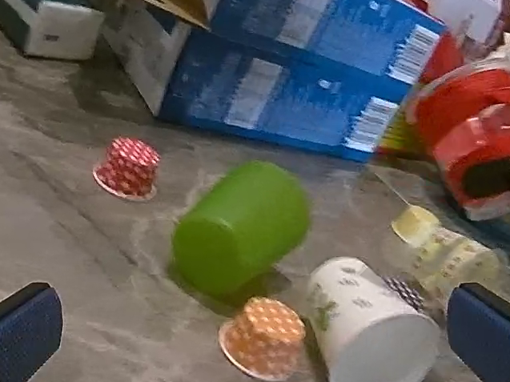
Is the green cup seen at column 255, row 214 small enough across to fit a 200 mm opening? Yes
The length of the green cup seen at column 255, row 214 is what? About 103 mm.
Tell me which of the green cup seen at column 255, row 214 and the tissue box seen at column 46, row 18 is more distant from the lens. The tissue box is further away.
